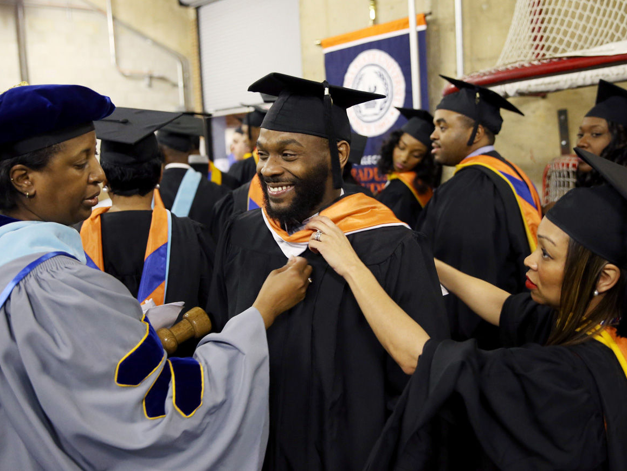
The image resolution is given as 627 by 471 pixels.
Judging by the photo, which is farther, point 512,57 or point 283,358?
point 512,57

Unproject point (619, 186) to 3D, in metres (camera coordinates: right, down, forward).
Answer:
(0.77, -0.12, 1.31)

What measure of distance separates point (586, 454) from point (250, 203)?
7.76 feet

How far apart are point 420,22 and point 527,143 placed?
1.71 meters

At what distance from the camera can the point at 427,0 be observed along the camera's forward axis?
5635 mm

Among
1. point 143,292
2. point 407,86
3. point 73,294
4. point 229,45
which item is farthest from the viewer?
point 229,45

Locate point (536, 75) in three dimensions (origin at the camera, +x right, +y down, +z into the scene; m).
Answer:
(1.56, -1.12, 3.65)

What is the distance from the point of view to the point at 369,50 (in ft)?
19.6

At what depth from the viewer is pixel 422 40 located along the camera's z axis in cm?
554

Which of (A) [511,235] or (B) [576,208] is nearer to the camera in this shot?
(B) [576,208]

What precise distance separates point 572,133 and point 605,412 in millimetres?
4170

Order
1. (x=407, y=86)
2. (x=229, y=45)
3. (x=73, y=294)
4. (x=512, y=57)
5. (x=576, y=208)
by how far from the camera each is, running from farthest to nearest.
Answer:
(x=229, y=45) > (x=407, y=86) > (x=512, y=57) > (x=576, y=208) > (x=73, y=294)

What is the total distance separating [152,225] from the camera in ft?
7.60

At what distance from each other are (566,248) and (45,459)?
4.59ft

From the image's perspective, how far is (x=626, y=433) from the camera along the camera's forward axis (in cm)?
124

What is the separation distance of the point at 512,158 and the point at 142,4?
7304mm

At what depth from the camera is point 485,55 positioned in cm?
534

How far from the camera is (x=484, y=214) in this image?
3005 millimetres

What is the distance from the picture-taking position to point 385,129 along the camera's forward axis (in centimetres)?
596

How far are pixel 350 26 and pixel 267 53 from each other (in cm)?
215

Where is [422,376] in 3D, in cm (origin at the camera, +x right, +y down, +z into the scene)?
(28, 36, 133)

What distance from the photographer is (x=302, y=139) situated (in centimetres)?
171

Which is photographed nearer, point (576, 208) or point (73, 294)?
point (73, 294)
